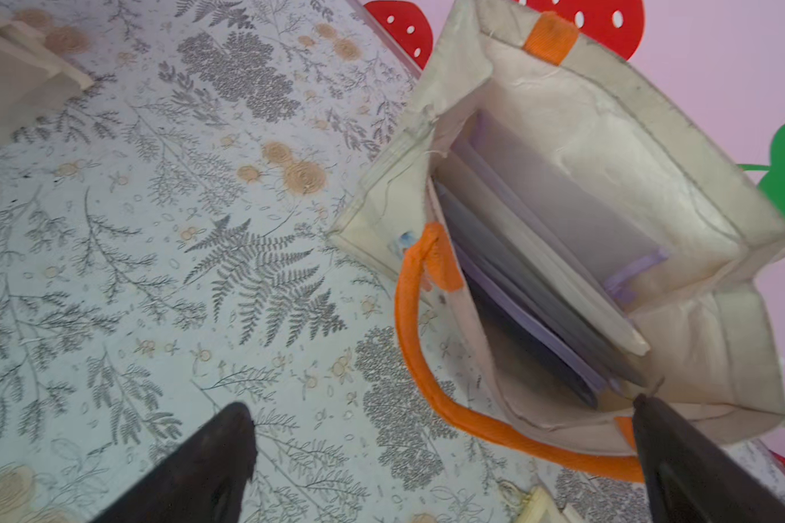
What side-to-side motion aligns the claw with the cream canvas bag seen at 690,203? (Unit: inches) Estimate: 8.1 in right.
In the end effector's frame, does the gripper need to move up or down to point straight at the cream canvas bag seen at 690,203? The gripper should go down.
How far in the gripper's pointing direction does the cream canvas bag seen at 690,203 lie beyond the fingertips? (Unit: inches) 9.0 in along the approach axis.
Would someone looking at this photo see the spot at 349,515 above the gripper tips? No.
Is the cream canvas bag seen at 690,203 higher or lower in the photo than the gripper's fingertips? The cream canvas bag seen at 690,203 is higher in the photo.
